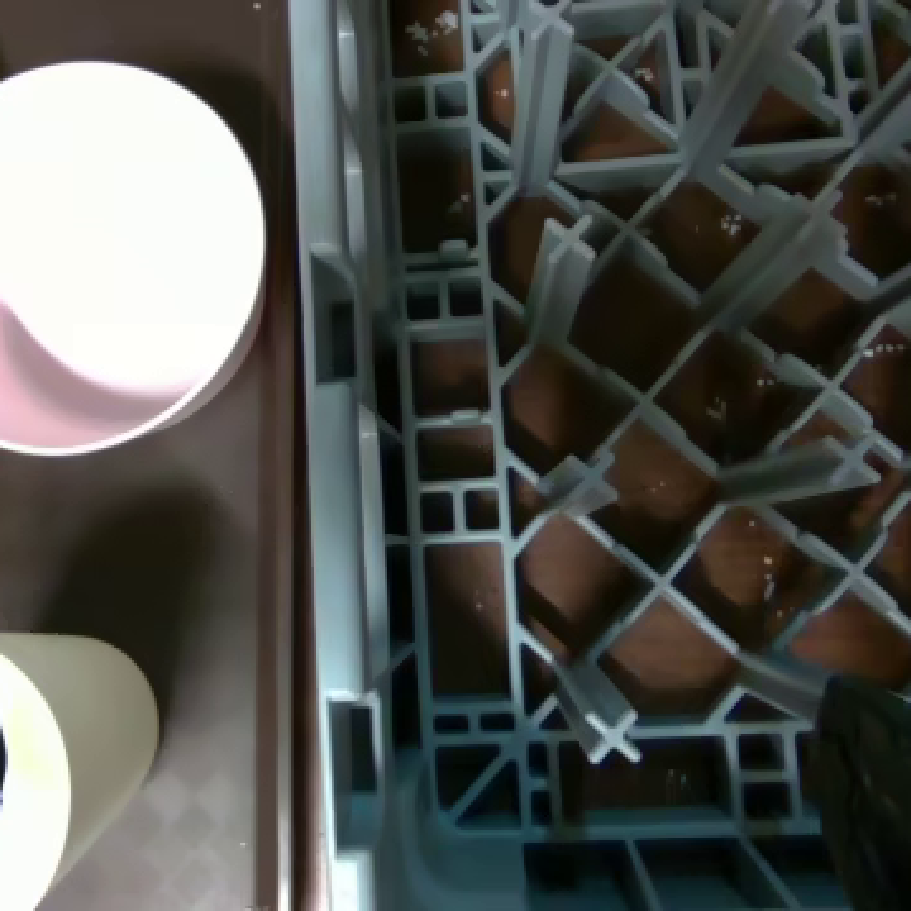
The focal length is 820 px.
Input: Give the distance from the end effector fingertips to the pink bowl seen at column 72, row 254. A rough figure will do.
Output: about 9 inches
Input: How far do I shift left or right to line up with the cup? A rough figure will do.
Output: 3 inches left
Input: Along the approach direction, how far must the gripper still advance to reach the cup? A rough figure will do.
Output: about 4 inches
